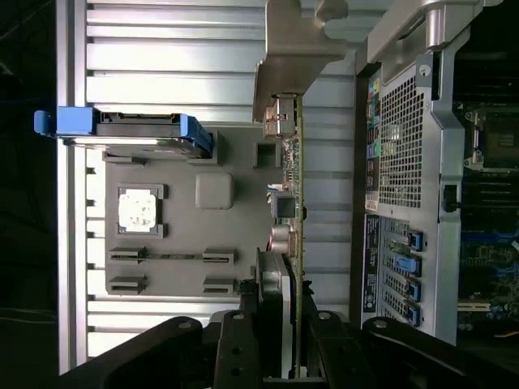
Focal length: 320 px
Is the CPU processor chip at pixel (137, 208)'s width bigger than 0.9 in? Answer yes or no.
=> yes
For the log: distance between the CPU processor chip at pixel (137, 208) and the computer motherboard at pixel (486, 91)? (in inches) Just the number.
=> 17.0
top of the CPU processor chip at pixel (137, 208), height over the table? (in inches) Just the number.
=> 0.9
